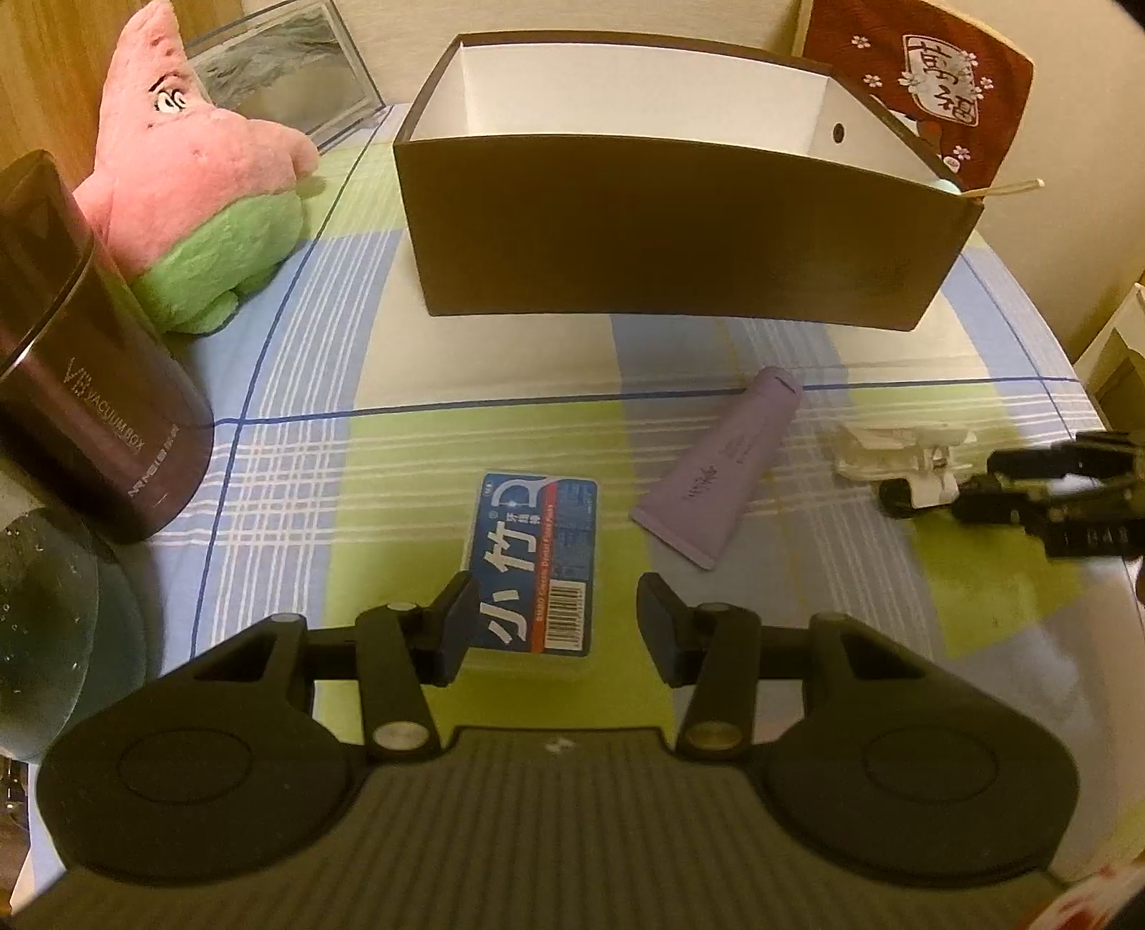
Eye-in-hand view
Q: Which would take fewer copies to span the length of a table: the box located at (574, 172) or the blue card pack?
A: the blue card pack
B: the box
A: B
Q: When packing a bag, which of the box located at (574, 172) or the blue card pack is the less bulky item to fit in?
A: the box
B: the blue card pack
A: B
